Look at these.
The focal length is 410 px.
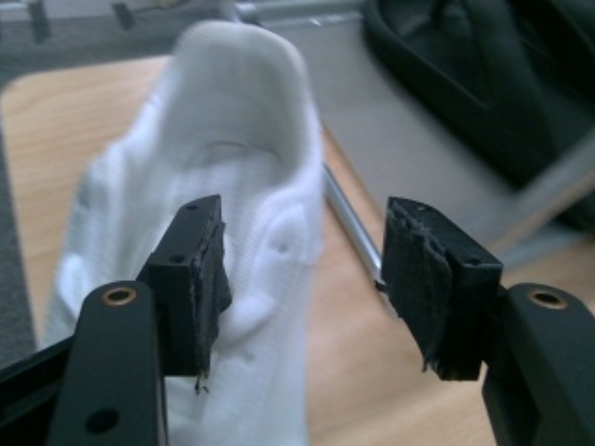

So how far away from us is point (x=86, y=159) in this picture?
The range from the camera to point (x=86, y=159) is 8.9 in.

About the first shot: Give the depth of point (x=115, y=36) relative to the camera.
Measured from the camera, point (x=115, y=36) is 49.1 in away.

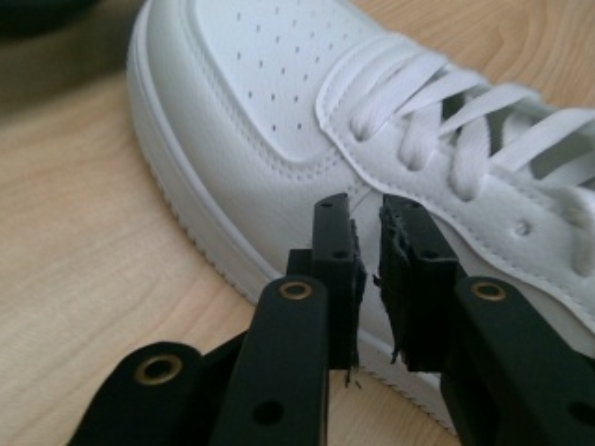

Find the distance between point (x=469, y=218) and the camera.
The range from the camera to point (x=469, y=218) is 4.0 in.

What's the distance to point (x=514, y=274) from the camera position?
The depth at point (x=514, y=274) is 3.9 in.

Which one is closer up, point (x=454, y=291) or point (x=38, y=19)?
When point (x=454, y=291) and point (x=38, y=19) are compared by distance to the camera, the closer is point (x=454, y=291).

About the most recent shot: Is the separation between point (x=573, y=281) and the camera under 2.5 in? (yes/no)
no

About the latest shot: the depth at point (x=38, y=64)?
The distance from the camera to point (x=38, y=64) is 6.3 in.

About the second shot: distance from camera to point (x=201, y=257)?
Point (x=201, y=257) lies at roughly 6.0 in from the camera.

